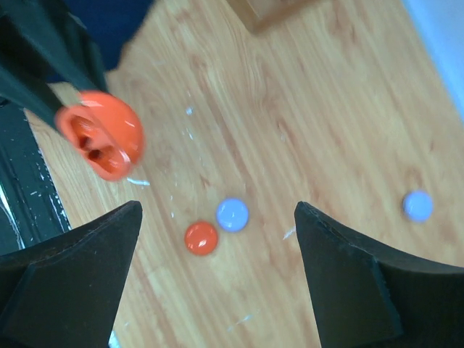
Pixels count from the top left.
the orange-red disc at (200, 238) real width: 5 centimetres
range to the orange-red disc at (200, 238): 41 centimetres
